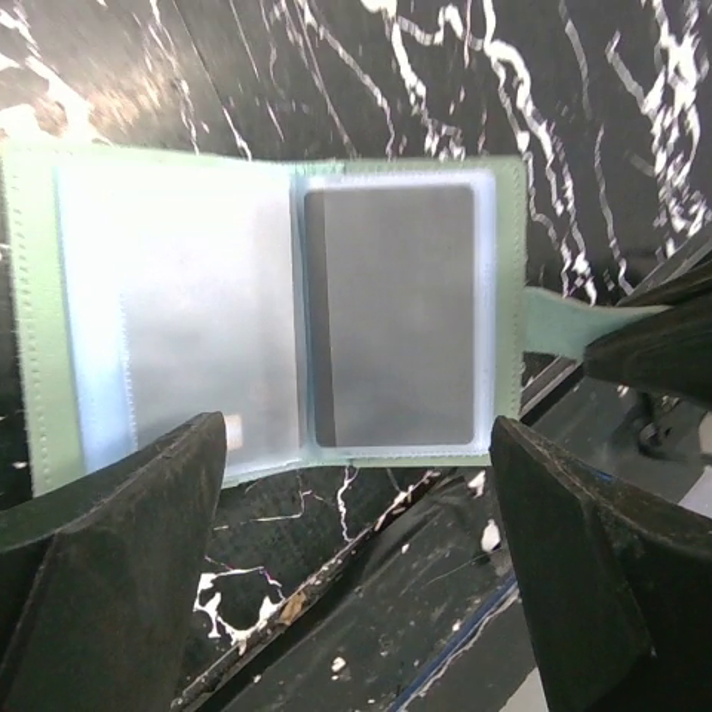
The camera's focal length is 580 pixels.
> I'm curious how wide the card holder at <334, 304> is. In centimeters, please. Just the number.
9.8
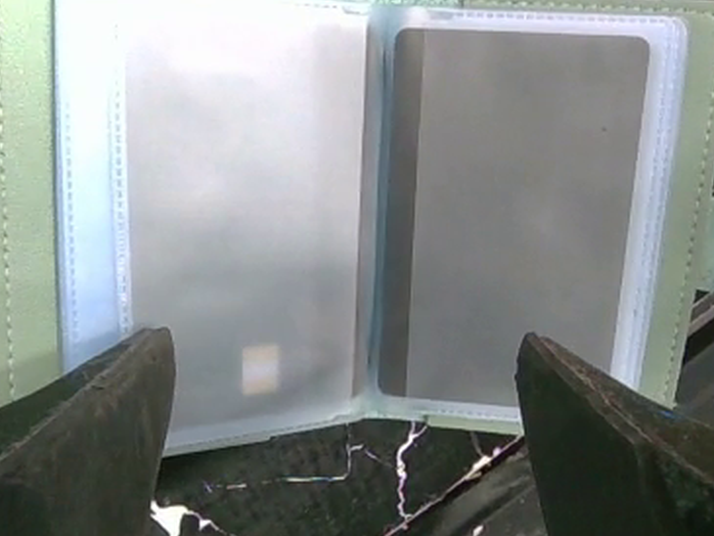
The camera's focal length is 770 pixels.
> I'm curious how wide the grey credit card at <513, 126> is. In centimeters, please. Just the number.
5.3
